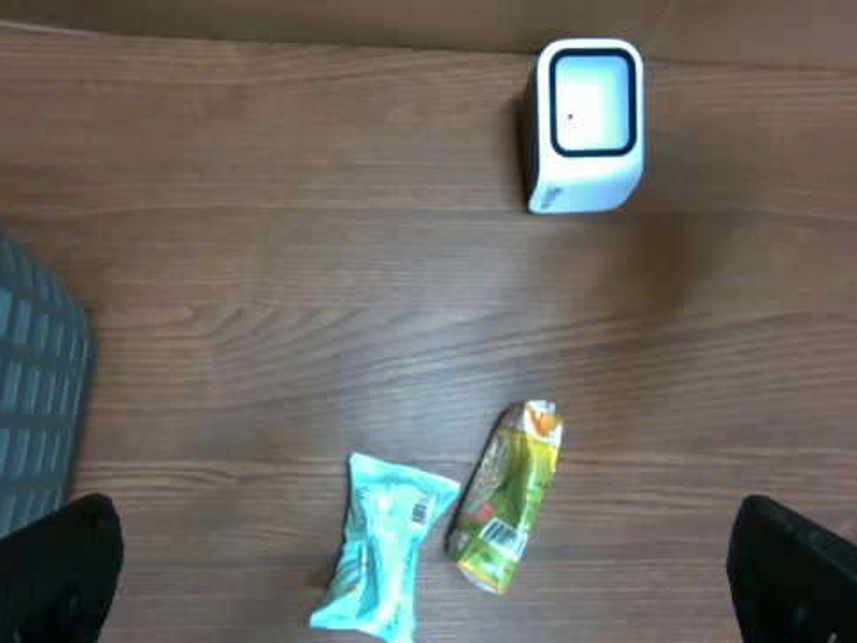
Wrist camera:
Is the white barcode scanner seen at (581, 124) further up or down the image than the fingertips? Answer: Up.
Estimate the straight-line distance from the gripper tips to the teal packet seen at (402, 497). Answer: 13.8 in.
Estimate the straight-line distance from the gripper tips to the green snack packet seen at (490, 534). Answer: 13.2 in.
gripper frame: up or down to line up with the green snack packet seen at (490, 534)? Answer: Down.
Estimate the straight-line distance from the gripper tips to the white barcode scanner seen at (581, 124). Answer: 17.3 in.
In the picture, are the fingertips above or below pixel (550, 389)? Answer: Below.
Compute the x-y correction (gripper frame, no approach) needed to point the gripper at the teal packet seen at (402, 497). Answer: Left by 0.4 in, down by 9.2 in.
